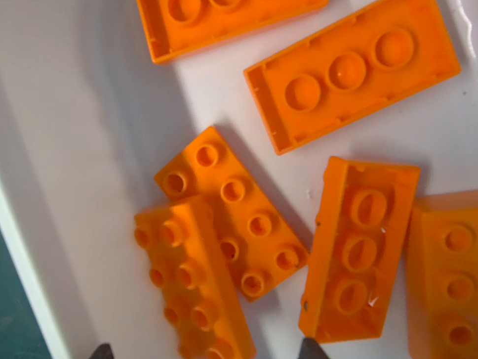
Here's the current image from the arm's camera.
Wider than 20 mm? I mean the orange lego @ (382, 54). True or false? true
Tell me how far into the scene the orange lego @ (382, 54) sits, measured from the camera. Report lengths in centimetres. about 11.3 cm
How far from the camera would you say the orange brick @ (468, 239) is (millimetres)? about 111 mm
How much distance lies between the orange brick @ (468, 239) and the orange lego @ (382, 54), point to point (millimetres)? about 65 mm
